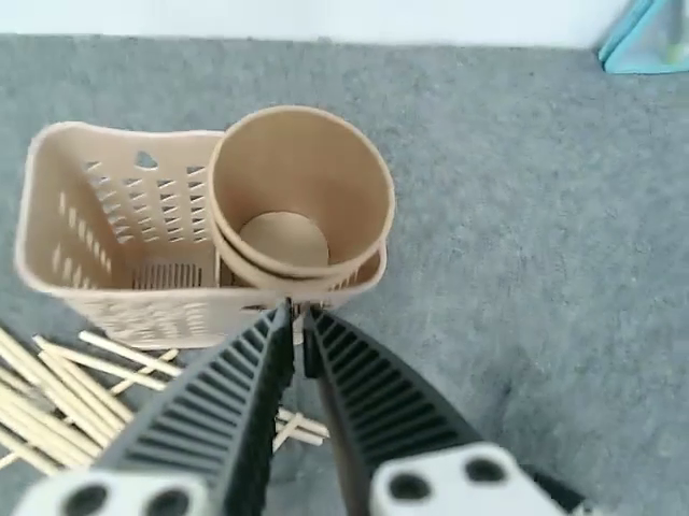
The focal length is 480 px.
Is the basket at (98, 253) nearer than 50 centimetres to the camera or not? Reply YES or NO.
YES.
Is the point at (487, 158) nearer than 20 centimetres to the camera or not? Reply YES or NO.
NO.
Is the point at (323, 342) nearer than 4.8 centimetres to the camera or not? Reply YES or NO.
NO.
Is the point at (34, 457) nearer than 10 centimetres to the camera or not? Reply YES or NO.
NO.
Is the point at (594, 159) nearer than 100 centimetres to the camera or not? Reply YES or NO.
YES.
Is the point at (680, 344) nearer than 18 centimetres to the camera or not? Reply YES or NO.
NO.
